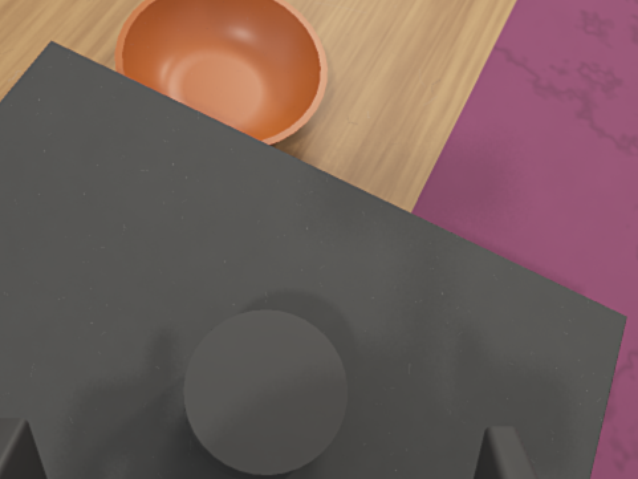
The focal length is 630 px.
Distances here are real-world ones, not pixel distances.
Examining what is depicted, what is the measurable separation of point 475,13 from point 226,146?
19.5 centimetres

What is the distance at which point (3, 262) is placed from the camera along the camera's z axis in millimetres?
191

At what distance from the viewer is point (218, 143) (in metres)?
0.221

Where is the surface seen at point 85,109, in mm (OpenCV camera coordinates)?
(-80, -45, 217)

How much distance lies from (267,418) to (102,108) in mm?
125

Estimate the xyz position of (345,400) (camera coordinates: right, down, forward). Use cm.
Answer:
(0.7, 4.2, 16.3)

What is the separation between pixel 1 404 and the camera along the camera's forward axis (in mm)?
175

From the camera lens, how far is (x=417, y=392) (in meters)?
0.198

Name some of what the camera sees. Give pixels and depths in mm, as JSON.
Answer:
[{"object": "box", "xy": [114, 307], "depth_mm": 192}, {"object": "bowl", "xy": [227, 55], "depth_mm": 302}]

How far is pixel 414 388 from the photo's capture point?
0.650 feet

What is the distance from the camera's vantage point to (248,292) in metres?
0.201

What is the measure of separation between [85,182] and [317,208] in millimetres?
77

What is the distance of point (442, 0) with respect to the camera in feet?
1.139

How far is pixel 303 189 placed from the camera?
220mm
